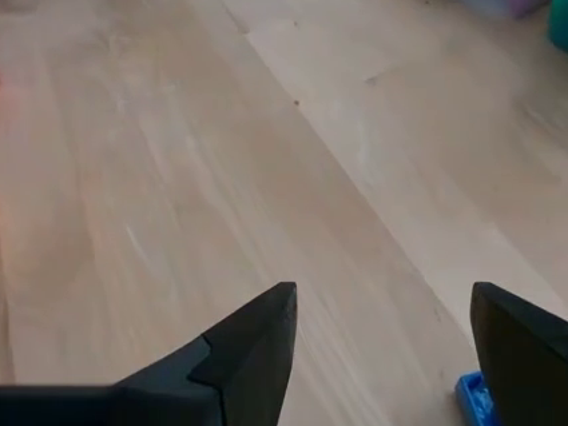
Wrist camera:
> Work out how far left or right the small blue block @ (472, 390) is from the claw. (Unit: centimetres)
Estimate: 3.9 cm to the right.
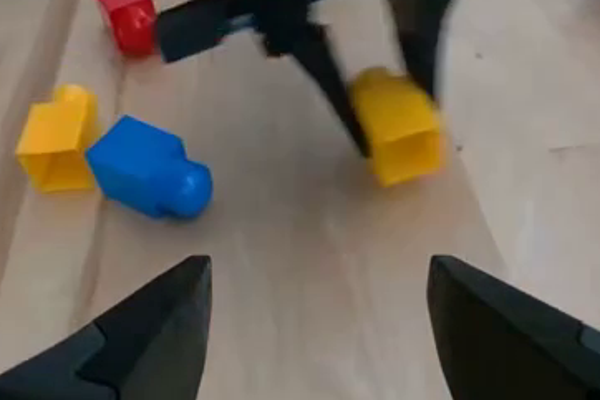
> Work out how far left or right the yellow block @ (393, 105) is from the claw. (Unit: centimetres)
Estimate: 4.7 cm to the right.
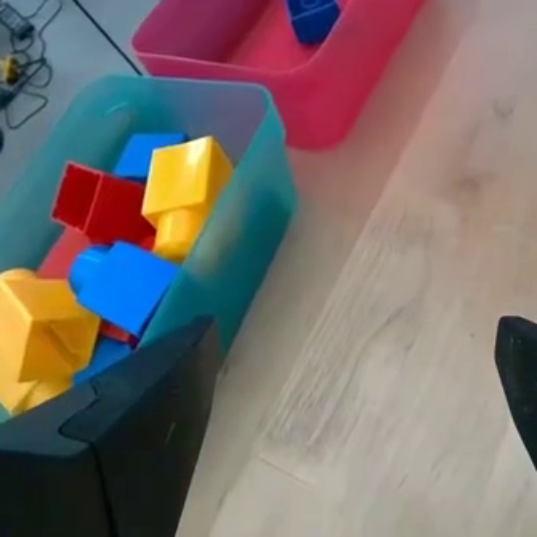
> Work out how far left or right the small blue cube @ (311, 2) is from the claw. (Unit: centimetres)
Estimate: 1.0 cm to the left.
